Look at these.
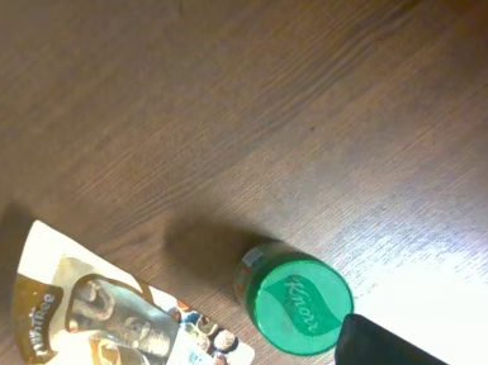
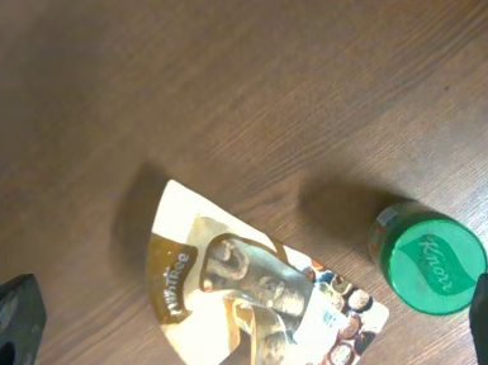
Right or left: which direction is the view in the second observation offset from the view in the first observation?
left
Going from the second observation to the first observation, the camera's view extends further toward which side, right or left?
right
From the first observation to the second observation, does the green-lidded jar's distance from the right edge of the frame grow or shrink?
shrink
